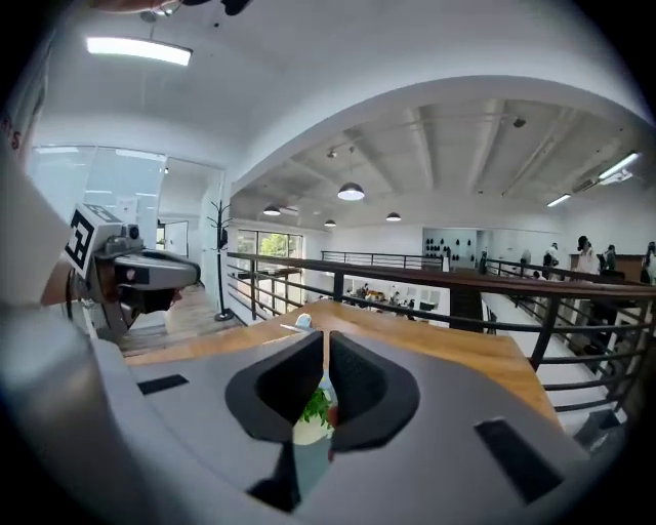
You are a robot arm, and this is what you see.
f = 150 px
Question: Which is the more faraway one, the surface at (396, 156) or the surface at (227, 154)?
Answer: the surface at (396, 156)

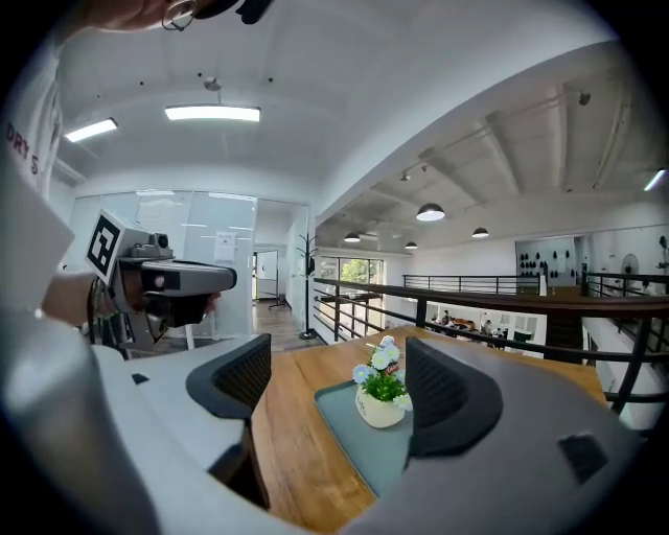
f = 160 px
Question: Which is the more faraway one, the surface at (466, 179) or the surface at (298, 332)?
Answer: the surface at (466, 179)

